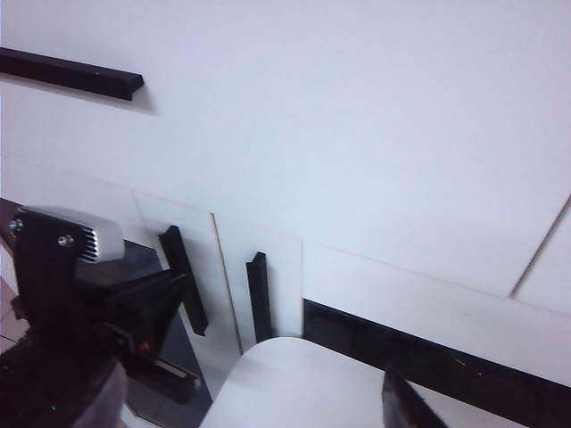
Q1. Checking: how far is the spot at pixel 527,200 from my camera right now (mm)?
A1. 189 mm.

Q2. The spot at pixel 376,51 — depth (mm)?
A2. 171 mm.

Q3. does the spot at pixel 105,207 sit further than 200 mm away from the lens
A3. Yes.

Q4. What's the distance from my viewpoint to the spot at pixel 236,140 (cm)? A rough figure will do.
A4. 24 cm.

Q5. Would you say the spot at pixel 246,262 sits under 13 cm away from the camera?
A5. No.

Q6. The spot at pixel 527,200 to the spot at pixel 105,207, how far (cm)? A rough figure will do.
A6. 31 cm.

